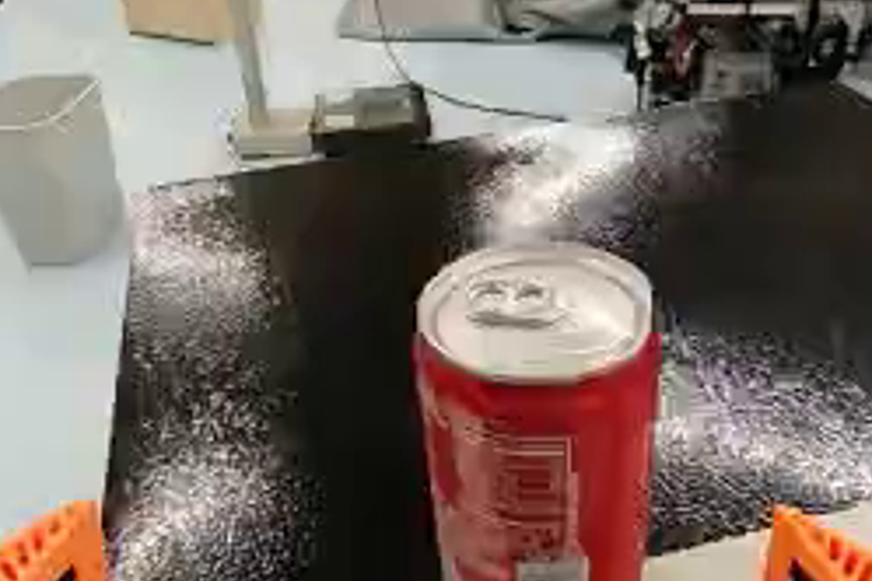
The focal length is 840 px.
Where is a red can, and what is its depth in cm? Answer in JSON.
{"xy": [537, 348], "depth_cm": 17.8}
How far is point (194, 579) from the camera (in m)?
0.27
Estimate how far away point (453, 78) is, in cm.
295.9
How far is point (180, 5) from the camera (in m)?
3.41
